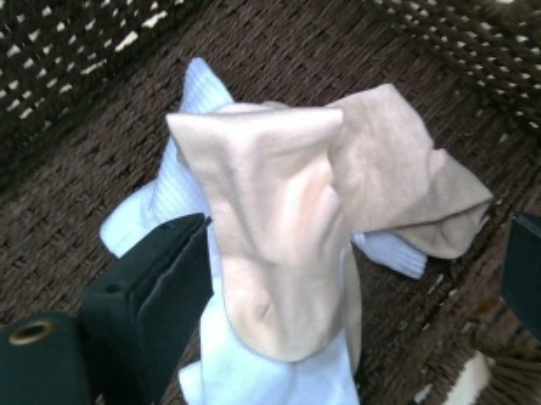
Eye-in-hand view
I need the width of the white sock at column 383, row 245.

Roughly 1.9 cm.

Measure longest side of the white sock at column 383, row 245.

Roughly 4.5 cm.

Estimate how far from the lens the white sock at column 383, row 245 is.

Roughly 22.5 cm.

